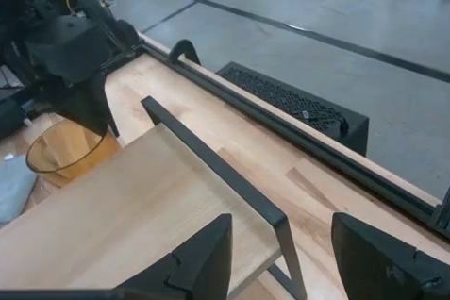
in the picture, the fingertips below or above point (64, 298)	above
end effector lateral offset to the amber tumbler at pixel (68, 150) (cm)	22.5 to the left
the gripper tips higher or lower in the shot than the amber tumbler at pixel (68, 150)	lower
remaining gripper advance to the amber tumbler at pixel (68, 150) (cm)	24.3
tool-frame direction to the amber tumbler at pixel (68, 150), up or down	down
